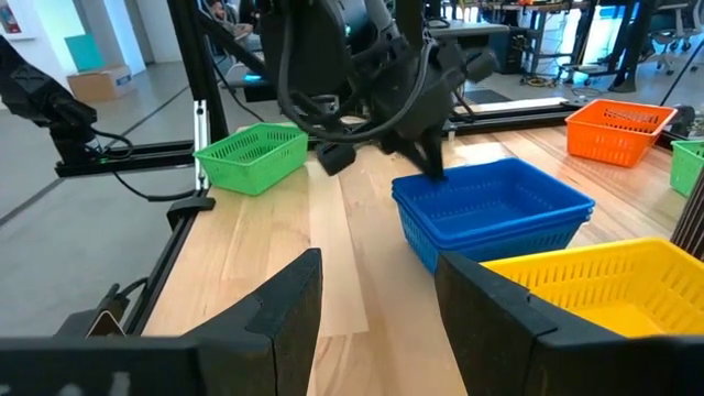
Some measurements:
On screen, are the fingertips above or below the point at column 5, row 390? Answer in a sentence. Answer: The fingertips appear above the point at column 5, row 390 in the photo.
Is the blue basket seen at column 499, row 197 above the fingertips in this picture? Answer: Yes.
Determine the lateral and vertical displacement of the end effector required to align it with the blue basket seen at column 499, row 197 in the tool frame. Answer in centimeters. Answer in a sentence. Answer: The alignment correction needed for the blue basket seen at column 499, row 197 in the gripper's own frame is 16.4 centimeters right and 8.6 centimeters down.
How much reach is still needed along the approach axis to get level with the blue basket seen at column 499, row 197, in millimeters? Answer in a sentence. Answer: Projected onto the approach axis, the distance from the fingertips to the blue basket seen at column 499, row 197 comes to 294 millimeters.
